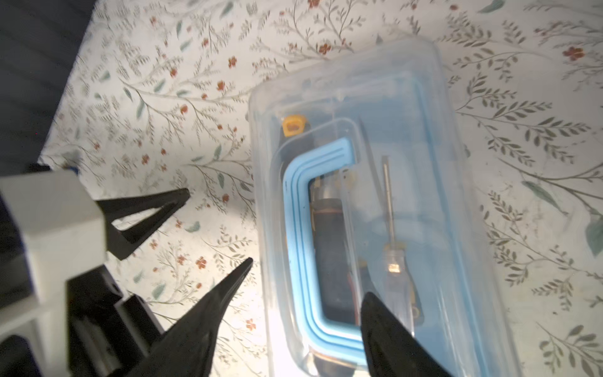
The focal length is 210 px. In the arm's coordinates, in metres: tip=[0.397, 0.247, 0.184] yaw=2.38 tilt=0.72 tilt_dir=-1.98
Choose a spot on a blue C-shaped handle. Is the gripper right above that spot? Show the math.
Blue C-shaped handle: pixel (334, 338)
Going straight down, the gripper lands at: (310, 279)
Error right in the picture ≈ 0.014 m
Error up in the picture ≈ -0.032 m
Picture right, in the arm's axes = (cos(yaw), sin(yaw)) = (cos(2.38), sin(2.38)) = (-0.724, 0.690)
Picture up, in the arm's axes = (-sin(yaw), cos(yaw)) = (-0.690, -0.724)
Move = error right × picture right + error up × picture up = 0.014 × (-0.724, 0.690) + (-0.032) × (-0.690, -0.724) = (0.012, 0.033) m
New position = tip + move = (0.397, 0.247) + (0.012, 0.033) = (0.409, 0.280) m
Distance to move = √(0.012² + 0.033²) = 0.035 m
Lined up (within 0.02 m)? 0.035 ≥ 0.02, so no
